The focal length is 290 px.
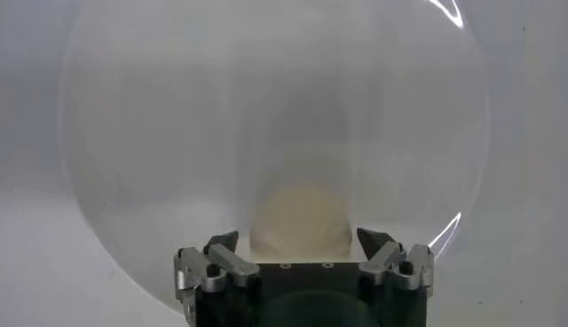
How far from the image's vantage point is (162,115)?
0.702ft

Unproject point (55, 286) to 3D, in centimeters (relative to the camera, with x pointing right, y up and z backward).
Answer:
(-17.2, -8.8, -21.6)

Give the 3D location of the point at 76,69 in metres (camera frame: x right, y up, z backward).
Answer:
(-0.142, 0.067, -0.196)

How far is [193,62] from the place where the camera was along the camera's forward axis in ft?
0.704

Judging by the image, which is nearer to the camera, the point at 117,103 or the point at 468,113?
the point at 117,103

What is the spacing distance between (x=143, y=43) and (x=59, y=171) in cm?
11.2

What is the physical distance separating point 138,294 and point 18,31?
207 mm

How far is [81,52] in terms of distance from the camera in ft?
0.639

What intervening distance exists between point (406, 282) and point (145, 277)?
183 mm

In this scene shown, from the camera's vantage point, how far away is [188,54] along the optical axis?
0.700ft

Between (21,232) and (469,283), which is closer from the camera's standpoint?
(21,232)

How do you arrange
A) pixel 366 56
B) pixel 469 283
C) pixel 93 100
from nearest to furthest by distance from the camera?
pixel 93 100 → pixel 366 56 → pixel 469 283

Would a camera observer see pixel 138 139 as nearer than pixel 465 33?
Yes

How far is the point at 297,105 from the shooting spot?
0.751ft

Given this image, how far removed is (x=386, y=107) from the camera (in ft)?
0.778

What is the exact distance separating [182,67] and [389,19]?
0.535ft

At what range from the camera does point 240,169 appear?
22.7 cm

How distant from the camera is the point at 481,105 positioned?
23.9 centimetres

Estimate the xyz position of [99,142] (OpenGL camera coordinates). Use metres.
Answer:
(-0.131, 0.018, -0.203)

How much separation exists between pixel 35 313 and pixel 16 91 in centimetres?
16.1

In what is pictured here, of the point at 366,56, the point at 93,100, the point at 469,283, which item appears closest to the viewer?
the point at 93,100

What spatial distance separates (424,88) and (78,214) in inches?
11.27

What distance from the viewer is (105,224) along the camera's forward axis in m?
0.210
